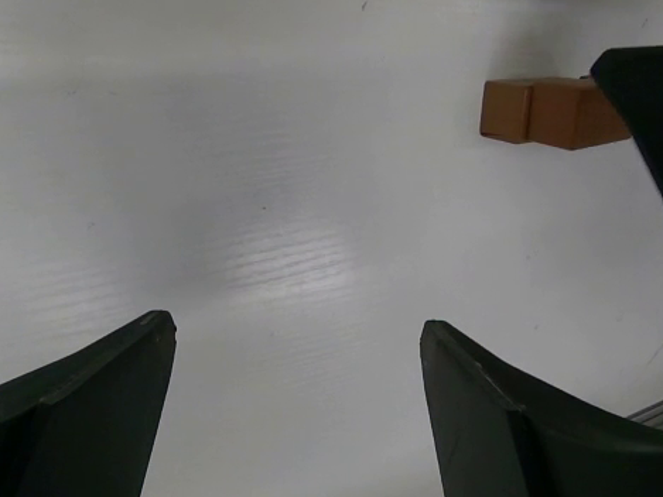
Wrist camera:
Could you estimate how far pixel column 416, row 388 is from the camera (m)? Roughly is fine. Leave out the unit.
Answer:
0.37
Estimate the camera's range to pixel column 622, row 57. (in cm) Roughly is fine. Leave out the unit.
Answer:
22
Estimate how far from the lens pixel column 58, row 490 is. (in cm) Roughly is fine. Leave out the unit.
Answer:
8
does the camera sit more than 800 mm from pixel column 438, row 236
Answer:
Nope.
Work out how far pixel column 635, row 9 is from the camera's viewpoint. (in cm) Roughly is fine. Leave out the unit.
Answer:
34
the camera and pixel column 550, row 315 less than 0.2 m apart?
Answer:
Nope.
